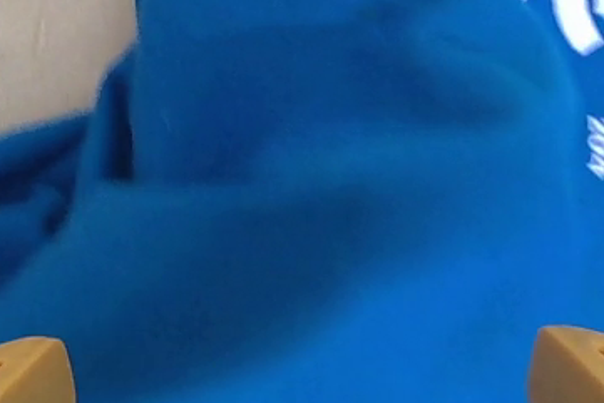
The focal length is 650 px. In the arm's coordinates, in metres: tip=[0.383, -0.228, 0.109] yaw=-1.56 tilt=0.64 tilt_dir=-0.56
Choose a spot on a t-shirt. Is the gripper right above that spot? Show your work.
T-shirt: pixel (328, 211)
Going straight down, the gripper lands at: (226, 310)
Gap right in the picture ≈ 0.019 m
Gap up in the picture ≈ 0.019 m
Picture right, in the arm's axes = (cos(yaw), sin(yaw)) = (cos(-1.56), sin(-1.56)) = (0.011, -1.000)
Picture up, in the arm's axes = (-sin(yaw), cos(yaw)) = (1.000, 0.011)
Move = gap right · picture right + gap up · picture up = 0.019 · (0.011, -1.000) + 0.019 · (1.000, 0.011) = (0.019, -0.019) m
Target = tip + move = (0.383, -0.228) + (0.019, -0.019) = (0.402, -0.247) m
Length of the move = √(0.019² + (-0.019)²) = 0.027 m
Lined up (within 0.02 m)? 0.027 ≥ 0.02, so no
